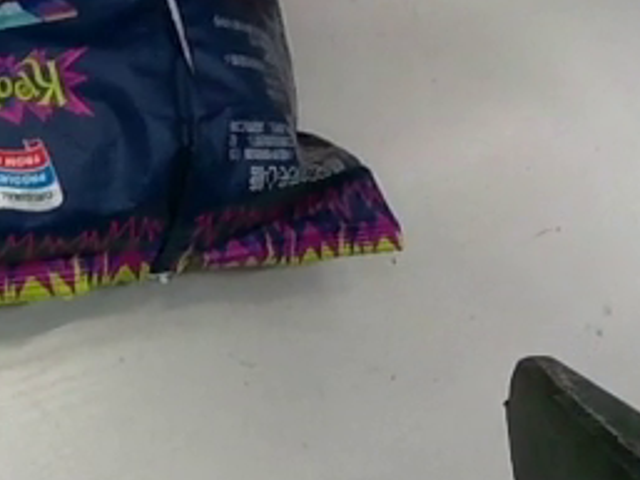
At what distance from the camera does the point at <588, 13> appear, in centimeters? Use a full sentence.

The estimated depth of the point at <588, 13> from the camera is 60.4 cm.

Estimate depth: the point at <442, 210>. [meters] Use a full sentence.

The range from the camera to the point at <442, 210> is 0.460 m.

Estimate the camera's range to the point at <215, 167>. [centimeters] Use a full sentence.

From where the picture was taken, the point at <215, 167> is about 31.2 cm away.

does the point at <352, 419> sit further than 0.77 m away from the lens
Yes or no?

No.

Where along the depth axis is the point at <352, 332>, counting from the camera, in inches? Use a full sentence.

The z-distance from the camera to the point at <352, 332> is 15.8 in.

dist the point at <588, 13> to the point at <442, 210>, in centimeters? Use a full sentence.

The actual distance between the point at <588, 13> and the point at <442, 210> is close to 21.7 cm.

